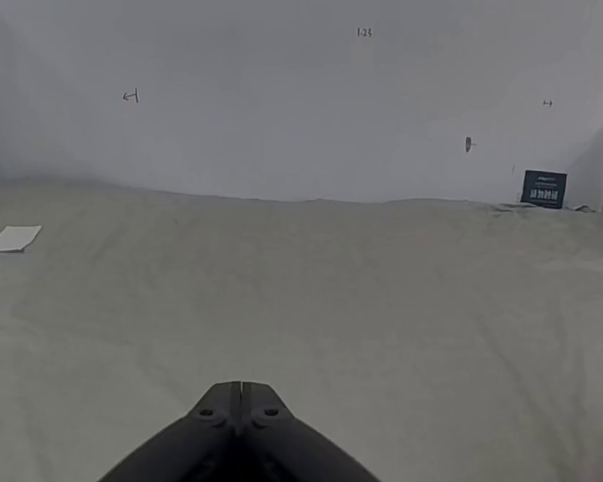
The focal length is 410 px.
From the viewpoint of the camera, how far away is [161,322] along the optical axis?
511 millimetres

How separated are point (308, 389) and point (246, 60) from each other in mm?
876

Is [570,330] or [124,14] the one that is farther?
[124,14]

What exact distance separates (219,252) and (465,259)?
476 millimetres

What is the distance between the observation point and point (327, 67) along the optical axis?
1030mm

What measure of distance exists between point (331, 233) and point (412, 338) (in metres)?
0.378

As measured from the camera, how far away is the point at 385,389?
44.3 cm

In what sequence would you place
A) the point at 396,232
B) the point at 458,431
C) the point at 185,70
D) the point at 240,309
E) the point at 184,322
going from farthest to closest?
the point at 185,70
the point at 396,232
the point at 240,309
the point at 184,322
the point at 458,431

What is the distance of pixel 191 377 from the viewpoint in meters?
0.427

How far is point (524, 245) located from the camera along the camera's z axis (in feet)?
2.842

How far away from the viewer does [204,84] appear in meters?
1.030

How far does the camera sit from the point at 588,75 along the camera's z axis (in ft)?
3.460

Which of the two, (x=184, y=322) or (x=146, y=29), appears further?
(x=146, y=29)

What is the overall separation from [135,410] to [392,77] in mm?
1005

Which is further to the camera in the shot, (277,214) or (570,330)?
(277,214)

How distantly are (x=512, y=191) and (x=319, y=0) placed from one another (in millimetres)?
808

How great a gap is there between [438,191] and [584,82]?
626mm

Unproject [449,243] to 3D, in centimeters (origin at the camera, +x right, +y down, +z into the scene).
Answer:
(32.0, 0.8, 85.7)

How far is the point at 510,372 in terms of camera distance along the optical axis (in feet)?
1.561

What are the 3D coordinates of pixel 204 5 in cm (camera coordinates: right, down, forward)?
(-24.4, -62.4, 94.6)

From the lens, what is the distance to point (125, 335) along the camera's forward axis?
47.1cm

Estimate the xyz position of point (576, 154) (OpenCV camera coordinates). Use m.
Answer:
(0.915, -0.260, 1.154)

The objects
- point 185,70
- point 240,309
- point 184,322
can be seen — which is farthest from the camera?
point 185,70
